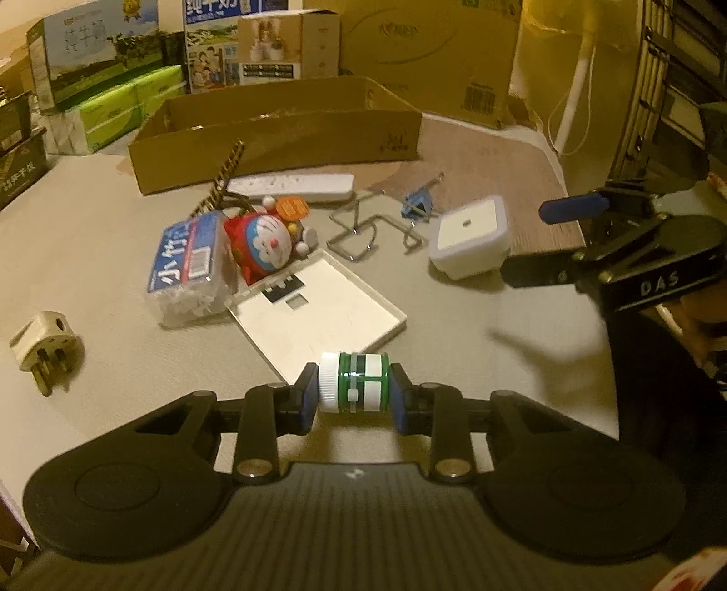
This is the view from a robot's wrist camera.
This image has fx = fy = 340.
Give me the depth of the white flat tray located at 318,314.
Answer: 22.2 cm
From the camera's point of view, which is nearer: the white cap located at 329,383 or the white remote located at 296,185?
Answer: the white cap
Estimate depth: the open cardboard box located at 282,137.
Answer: 33.0 cm
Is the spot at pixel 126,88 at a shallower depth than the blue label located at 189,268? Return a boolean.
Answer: false
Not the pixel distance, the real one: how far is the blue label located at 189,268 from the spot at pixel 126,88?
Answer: 52.9 cm
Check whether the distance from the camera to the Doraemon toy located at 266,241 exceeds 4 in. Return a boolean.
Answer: true
